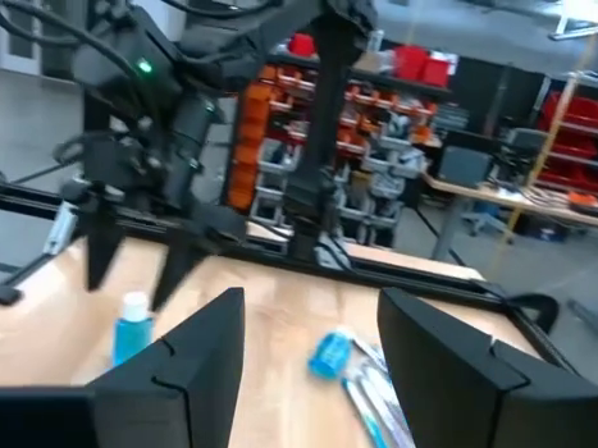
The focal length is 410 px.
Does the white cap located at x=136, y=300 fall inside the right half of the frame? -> No
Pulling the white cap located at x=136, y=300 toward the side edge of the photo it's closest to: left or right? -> Left
